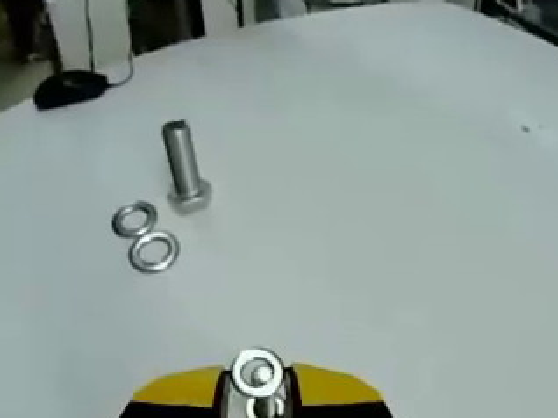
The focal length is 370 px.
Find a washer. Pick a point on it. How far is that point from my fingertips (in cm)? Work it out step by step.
Where the fingertips would meet: pixel (274, 352), depth ≈ 12.8 cm
Washer: pixel (144, 208), depth ≈ 28.3 cm
Forward = object depth - fingertip depth = 28.3 - 12.8 = 15.5 cm
Right of the fingertips ≈ -8.9 cm
Down from the fingertips ≈ -5.0 cm
Distance = √(forward² + right² + down²) = √(15.5² + (-8.9)² + (-5.0)²) = 18.6 cm
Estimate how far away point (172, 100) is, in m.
0.419
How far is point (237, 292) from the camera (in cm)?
22.3
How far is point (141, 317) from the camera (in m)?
0.213
